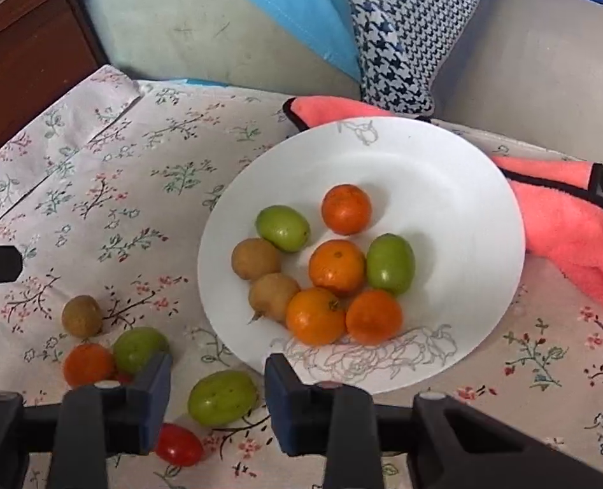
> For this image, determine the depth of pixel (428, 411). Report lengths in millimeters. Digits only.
84
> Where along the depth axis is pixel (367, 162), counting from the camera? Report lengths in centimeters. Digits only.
33.0
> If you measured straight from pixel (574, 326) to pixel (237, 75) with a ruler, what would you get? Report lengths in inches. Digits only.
15.5
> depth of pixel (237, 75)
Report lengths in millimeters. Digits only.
473
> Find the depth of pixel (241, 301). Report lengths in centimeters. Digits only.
28.0
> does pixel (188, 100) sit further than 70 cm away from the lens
Nope.
